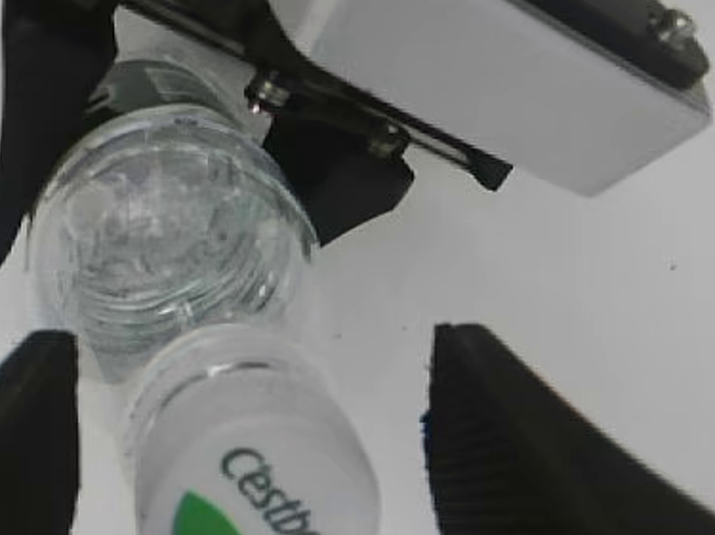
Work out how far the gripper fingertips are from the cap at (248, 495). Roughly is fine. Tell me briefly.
My estimate: 14mm.

